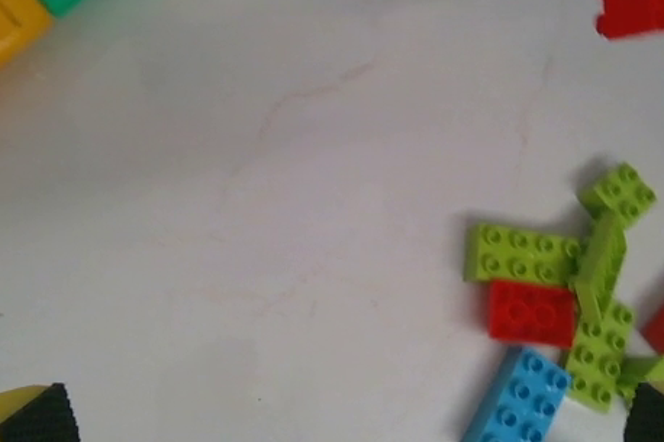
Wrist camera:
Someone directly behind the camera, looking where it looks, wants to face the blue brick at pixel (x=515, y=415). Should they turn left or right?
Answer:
right
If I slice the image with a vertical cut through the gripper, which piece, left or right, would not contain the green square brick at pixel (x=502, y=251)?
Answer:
left
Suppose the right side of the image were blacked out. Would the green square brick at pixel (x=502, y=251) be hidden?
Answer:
yes
